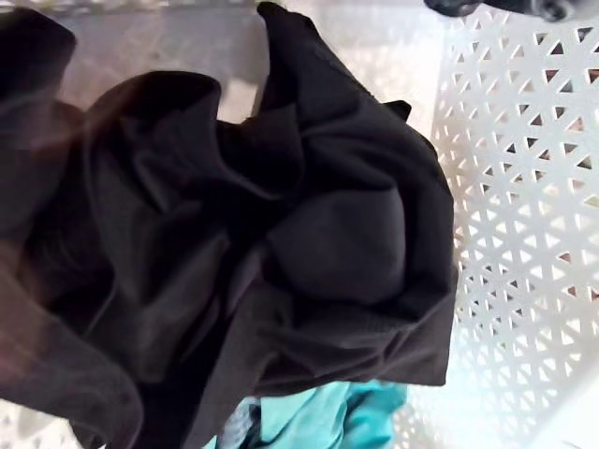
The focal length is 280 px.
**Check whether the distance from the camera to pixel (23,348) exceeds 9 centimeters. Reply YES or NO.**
NO

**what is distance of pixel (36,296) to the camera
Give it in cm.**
5.6 centimeters

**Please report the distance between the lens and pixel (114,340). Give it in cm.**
6.4 centimeters

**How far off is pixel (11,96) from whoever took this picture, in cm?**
4.8 centimeters

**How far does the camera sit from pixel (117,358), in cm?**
6.6 centimeters

